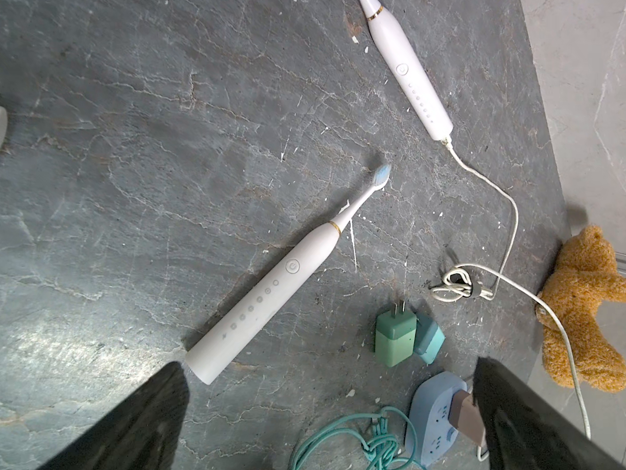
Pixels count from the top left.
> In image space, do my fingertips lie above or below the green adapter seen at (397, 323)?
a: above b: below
b
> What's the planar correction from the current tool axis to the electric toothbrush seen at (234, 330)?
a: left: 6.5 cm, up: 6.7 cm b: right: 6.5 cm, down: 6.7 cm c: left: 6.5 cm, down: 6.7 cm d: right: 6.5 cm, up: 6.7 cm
c
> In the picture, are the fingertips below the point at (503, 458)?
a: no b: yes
a
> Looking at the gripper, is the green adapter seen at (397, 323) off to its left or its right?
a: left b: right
b
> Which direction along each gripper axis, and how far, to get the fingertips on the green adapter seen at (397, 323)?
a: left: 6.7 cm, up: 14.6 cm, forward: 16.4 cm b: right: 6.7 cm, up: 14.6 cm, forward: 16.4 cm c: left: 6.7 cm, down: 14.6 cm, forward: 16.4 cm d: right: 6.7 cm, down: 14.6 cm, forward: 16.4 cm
d
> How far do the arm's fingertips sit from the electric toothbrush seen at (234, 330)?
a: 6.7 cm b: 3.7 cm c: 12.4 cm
c
